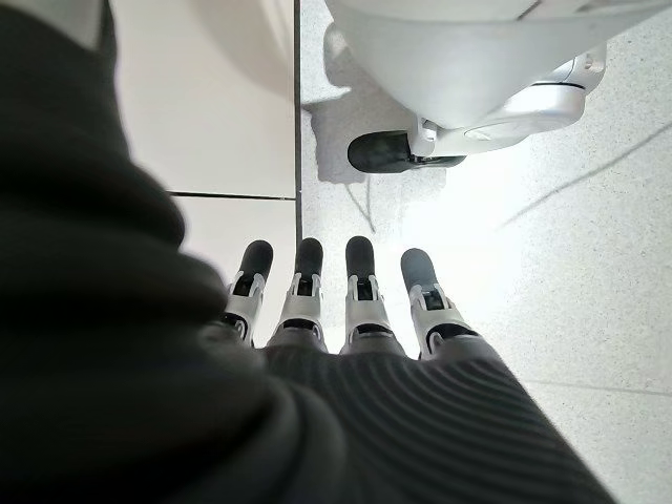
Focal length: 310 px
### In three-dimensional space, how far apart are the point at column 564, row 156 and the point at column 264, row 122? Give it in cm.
around 43.9 centimetres

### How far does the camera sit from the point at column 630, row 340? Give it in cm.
around 45.5 centimetres

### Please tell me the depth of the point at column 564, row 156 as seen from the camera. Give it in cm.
around 45.6 centimetres

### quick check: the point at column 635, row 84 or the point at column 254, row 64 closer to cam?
the point at column 254, row 64

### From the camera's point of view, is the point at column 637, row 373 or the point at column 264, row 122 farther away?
the point at column 637, row 373

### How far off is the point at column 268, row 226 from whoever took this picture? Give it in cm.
around 38.7 centimetres

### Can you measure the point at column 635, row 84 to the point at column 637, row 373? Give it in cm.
around 42.4 centimetres

